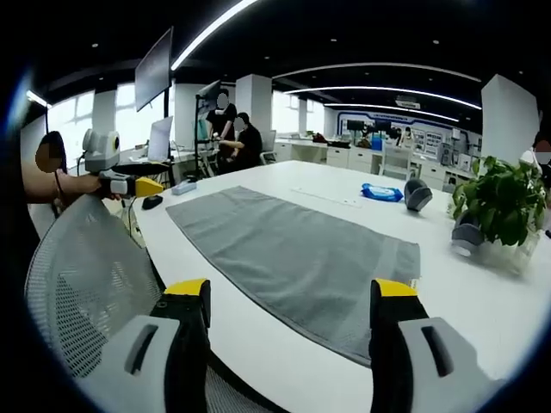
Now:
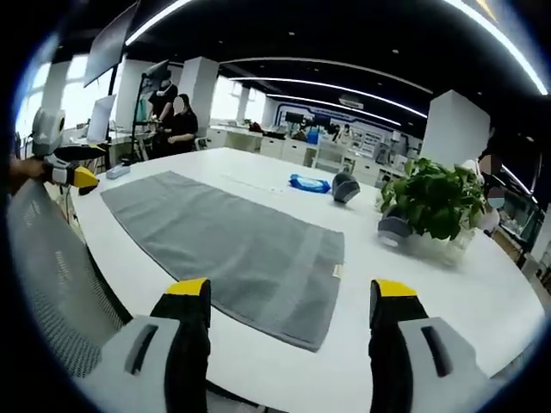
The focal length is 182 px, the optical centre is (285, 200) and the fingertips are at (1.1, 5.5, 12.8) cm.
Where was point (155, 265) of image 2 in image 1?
[226, 281]
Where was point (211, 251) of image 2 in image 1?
[286, 267]
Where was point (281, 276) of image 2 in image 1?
[358, 293]
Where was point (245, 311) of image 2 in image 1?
[320, 330]
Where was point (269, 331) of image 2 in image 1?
[341, 351]
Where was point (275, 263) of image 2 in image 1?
[351, 279]
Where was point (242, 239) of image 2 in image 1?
[317, 254]
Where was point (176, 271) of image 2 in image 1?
[248, 288]
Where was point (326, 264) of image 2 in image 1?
[403, 279]
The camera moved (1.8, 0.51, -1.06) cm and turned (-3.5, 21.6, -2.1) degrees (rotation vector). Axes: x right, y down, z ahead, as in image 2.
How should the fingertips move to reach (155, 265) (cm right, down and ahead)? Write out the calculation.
Match in image 1: (226, 281)
Lens distortion: too large to triangulate
Estimated depth ~ 23.9 cm
Right of the camera ~ -22.3 cm
Down from the camera ~ 11.2 cm
Offset = (right, down, depth) - fingertips = (-22.3, 11.2, 23.9) - (1.1, 5.5, 12.8) = (-23.4, 5.7, 11.1) cm
If I closed now, would that point be between the fingertips? no
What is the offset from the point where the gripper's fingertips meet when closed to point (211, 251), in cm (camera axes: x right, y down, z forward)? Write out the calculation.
Match in image 1: (286, 267)
Lens distortion: small
Without the rotation = (286, 267) rotated by (3.5, -21.6, 2.1) degrees = (212, 258)
Shift in y = 258 - 251 = 7 px, too small to triangulate
Estimated depth ~ 31.3 cm
Right of the camera ~ -13.9 cm
Down from the camera ~ 9.7 cm
Offset = (right, down, depth) - fingertips = (-13.9, 9.7, 31.3) - (1.1, 5.5, 12.8) = (-15.0, 4.2, 18.5) cm
If I closed now, would that point be between the fingertips? no
